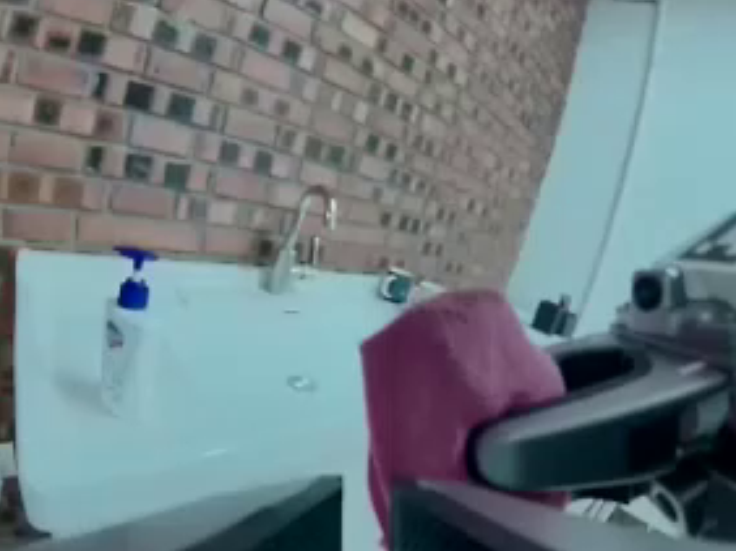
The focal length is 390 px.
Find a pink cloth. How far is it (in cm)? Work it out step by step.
Location: (458, 361)
Opposite edges: (374, 337), (466, 447)
Apparent size = sqrt((466 - 374)^2 + (447 - 337)^2) = 143 px
Actual size: about 5.4 cm
Depth = focal length * actual size / apparent size = 390 * 5.4 / 143 = 14.7 cm
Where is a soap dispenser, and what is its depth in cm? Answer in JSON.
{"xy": [129, 346], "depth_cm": 34.1}
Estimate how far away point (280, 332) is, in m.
0.719
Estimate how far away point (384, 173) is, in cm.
106.3
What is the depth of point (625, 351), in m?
0.170
